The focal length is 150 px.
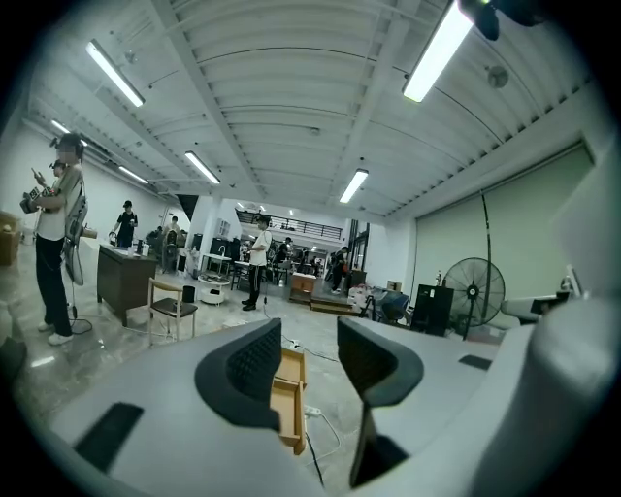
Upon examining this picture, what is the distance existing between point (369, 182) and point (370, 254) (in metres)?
2.816

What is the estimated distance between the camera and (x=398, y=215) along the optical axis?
11.618 feet

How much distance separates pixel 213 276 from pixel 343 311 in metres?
3.049

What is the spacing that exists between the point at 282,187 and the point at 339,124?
7.462 feet

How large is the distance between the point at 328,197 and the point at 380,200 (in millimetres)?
1323

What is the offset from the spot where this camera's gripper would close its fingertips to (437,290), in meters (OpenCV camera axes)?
(1.729, 0.538, 1.467)

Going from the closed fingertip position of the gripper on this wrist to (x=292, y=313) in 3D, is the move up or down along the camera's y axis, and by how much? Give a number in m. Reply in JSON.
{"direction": "down", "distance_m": 1.330}

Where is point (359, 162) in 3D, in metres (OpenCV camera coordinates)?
(0.851, -1.434, 2.211)

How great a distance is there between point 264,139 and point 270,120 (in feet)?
1.381

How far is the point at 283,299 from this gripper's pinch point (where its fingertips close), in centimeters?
401.1

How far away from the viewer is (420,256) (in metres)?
2.888

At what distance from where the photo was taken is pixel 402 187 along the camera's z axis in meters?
2.597

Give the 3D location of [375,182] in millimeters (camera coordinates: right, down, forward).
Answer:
(1323, -1313, 2663)

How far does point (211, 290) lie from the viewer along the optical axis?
2385mm

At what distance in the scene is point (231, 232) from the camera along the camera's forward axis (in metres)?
4.665

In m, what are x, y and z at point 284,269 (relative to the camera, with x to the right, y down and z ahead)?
(-0.737, 0.672, 4.381)

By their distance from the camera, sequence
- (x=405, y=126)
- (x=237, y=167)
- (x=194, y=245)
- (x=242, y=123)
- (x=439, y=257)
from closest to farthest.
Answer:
(x=405, y=126), (x=242, y=123), (x=439, y=257), (x=237, y=167), (x=194, y=245)

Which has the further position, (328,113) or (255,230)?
(255,230)

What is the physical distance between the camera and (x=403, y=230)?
336.9 cm

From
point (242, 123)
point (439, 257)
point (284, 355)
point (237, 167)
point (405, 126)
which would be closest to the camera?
point (284, 355)

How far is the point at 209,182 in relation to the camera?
3.781 m

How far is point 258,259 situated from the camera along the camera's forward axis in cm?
258.0

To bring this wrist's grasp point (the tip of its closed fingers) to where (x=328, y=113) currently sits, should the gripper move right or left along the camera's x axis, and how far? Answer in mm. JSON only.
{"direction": "right", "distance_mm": 226}

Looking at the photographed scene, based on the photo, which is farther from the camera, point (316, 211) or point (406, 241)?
point (316, 211)

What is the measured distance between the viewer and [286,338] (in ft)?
5.973

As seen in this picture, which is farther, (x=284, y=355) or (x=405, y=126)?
(x=405, y=126)

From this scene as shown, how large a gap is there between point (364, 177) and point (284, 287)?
3.392 metres
